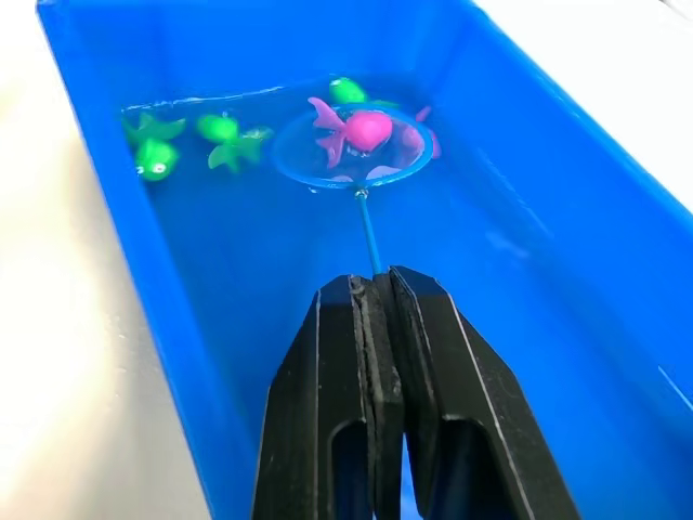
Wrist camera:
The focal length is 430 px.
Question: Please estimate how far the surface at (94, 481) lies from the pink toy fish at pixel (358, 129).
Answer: My estimate is 17.0 cm.

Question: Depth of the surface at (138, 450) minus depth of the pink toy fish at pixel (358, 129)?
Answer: Around -4.5 cm, I think.

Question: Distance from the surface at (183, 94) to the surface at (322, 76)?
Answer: 7.7 cm or so.

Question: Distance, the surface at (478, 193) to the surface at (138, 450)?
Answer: Straight line: 19.2 cm.

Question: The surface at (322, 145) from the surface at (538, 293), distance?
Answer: Approximately 12.2 cm.

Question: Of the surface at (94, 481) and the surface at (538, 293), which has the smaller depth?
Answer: The surface at (94, 481), it seems.

